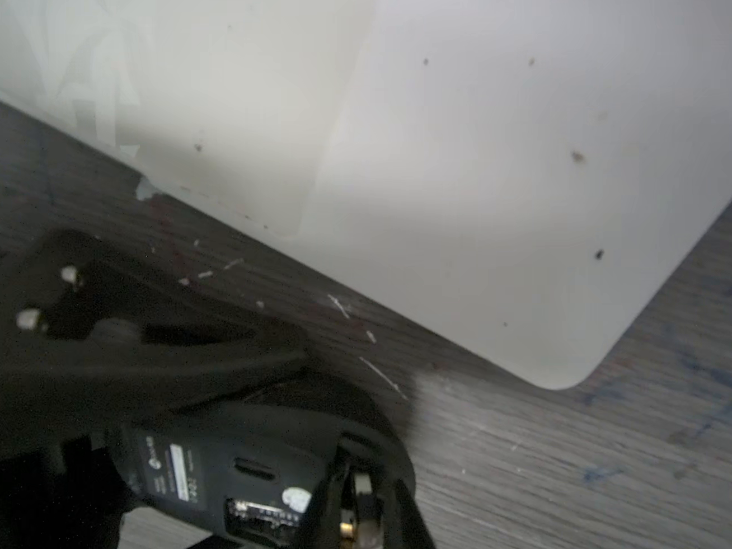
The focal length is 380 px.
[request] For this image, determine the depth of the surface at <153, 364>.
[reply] 0.085 meters
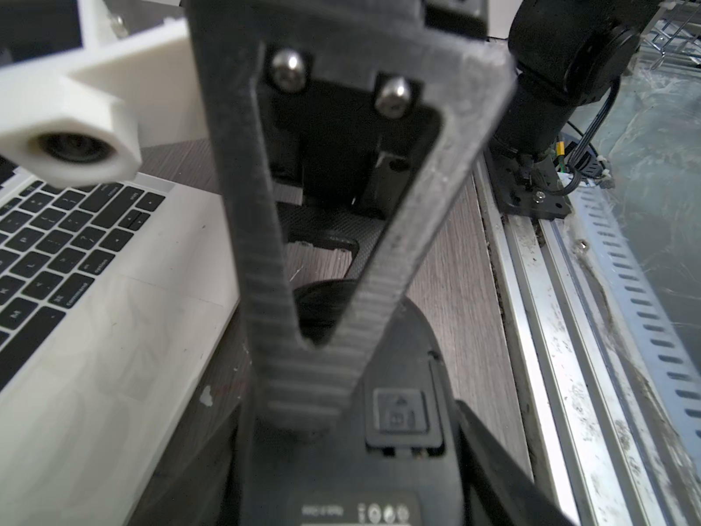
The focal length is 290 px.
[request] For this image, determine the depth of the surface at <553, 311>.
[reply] 0.233 meters
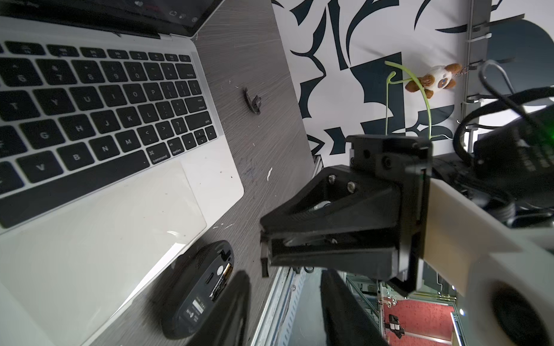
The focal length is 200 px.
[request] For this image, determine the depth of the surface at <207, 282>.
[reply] 0.226 meters
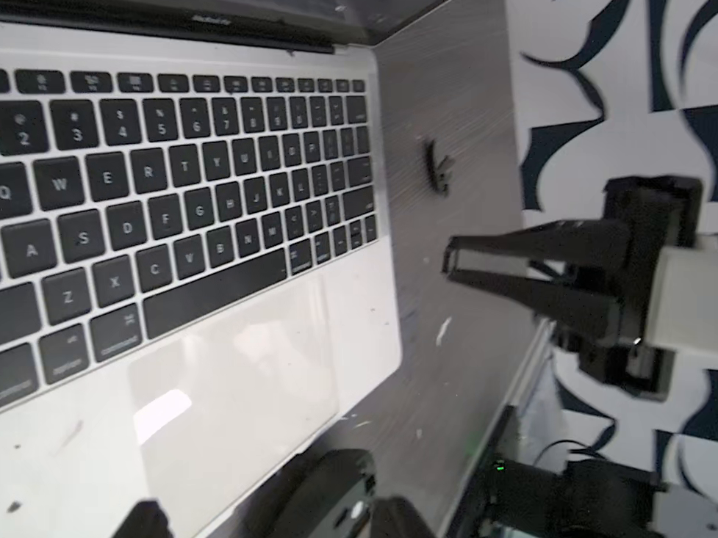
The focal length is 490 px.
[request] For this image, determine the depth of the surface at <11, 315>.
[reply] 0.142 meters
